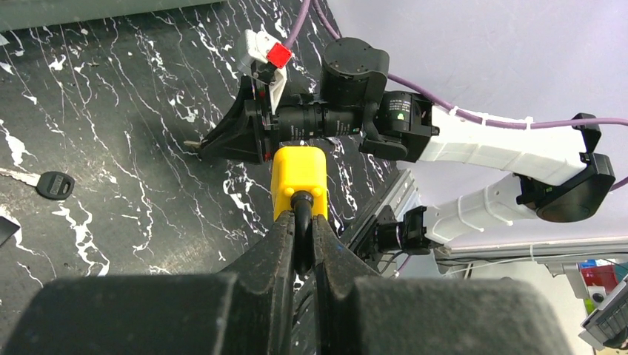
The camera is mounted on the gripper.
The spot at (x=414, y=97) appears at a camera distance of 0.388 metres.
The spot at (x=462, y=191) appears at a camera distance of 0.885 metres.
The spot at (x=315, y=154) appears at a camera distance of 0.164 metres.
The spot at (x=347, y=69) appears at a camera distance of 0.314 metres.
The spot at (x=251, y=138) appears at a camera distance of 0.381 metres.
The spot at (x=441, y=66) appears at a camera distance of 0.765 metres.
